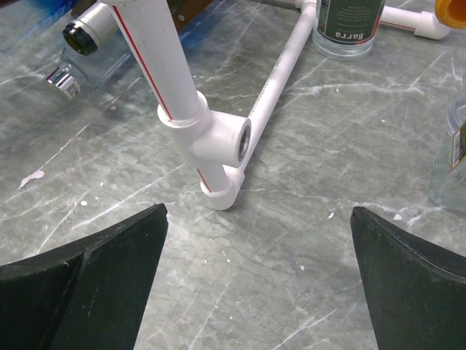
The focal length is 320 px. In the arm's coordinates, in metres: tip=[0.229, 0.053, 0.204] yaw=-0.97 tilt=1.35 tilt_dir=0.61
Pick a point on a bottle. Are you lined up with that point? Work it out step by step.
Bottle: at (348, 17)
Where the gripper would land if lowered vertically: (271, 281)
Gap right in the picture ~ 0.102 m
Gap up in the picture ~ 0.314 m
Picture right, in the arm's axes = (cos(yaw), sin(yaw)) = (cos(-0.97), sin(-0.97)) = (0.565, -0.825)
Picture up, in the arm's axes = (-sin(yaw), cos(yaw)) = (0.825, 0.565)
Move = gap right * picture right + gap up * picture up = 0.102 * (0.565, -0.825) + 0.314 * (0.825, 0.565) = (0.317, 0.093) m
New position = tip + move = (0.229, 0.053) + (0.317, 0.093) = (0.546, 0.146) m
Length of the move = sqrt(0.317**2 + 0.093**2) = 0.330 m
Lined up (within 0.02 m)? 0.330 >= 0.02, so no
